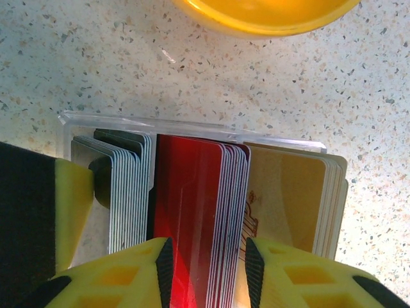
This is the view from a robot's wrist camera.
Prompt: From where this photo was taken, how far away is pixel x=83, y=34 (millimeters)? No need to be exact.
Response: Roughly 130 mm from the viewpoint.

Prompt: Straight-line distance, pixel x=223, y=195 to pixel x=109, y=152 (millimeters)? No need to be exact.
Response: Roughly 43 mm in a straight line.

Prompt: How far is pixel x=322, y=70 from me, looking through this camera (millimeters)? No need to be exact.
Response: The camera is 161 mm from pixel x=322, y=70.

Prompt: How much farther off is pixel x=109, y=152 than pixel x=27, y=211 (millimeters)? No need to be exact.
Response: 27 mm farther.

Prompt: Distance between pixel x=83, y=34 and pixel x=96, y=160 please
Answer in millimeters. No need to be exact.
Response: I get 76 mm.

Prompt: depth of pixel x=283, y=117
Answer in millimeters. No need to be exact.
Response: Pixel x=283, y=117 sits about 161 mm away.

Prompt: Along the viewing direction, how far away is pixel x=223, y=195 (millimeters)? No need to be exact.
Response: Looks like 86 mm.

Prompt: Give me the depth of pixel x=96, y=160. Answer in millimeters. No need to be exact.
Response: Close to 97 mm.

